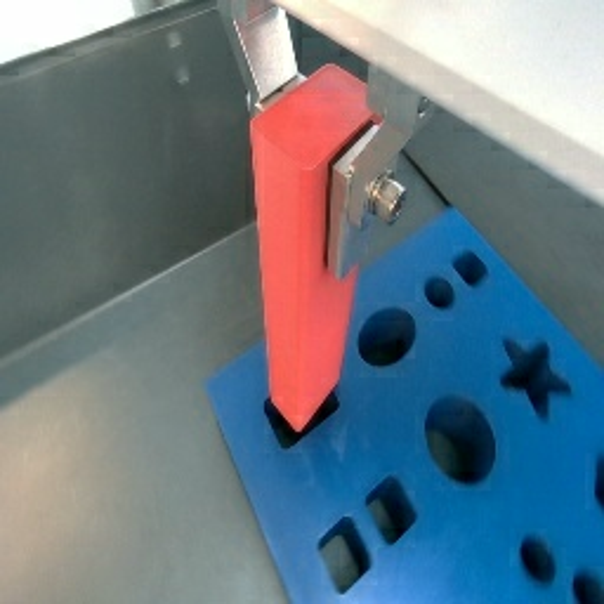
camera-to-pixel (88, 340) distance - 310 mm.
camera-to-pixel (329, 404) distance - 251 mm.
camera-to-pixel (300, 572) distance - 194 mm.
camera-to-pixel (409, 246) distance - 289 mm.
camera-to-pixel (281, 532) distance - 202 mm.
